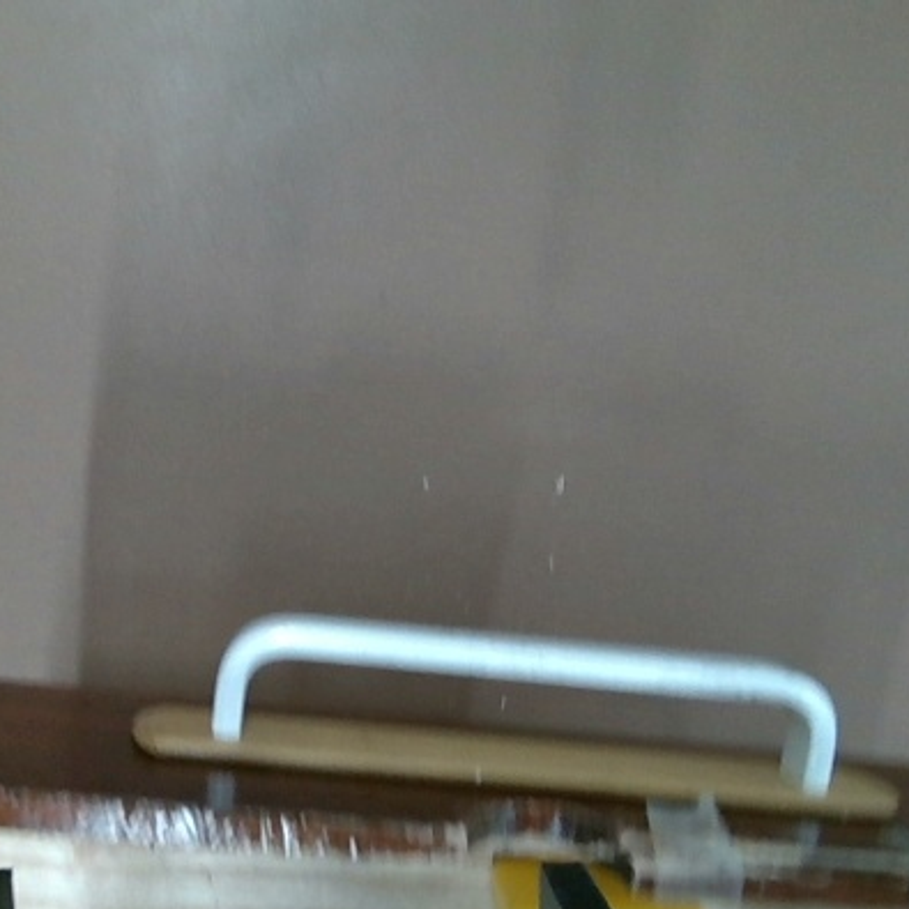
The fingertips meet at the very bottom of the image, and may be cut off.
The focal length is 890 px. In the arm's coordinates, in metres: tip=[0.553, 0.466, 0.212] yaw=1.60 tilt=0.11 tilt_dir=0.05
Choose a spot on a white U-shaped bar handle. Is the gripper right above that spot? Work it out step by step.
White U-shaped bar handle: pixel (277, 638)
Going straight down, the gripper lands at: (287, 780)
Error right in the image ~ -0.003 m
Error up in the image ~ 0.025 m
Image right, in the arm's axes = (cos(yaw), sin(yaw)) = (cos(1.60), sin(1.60)) = (-0.029, 1.000)
Image up, in the arm's axes = (-sin(yaw), cos(yaw)) = (-1.000, -0.029)
Move = error right * image right + error up * image up = -0.003 * (-0.029, 1.000) + 0.025 * (-1.000, -0.029) = (-0.025, -0.004) m
Goal = tip + move = (0.553, 0.466) + (-0.025, -0.004) = (0.528, 0.462) m
Distance to move = sqrt((-0.025)**2 + (-0.004)**2) = 0.025 m
Lined up (within 0.02 m)? 0.025 >= 0.02, so no
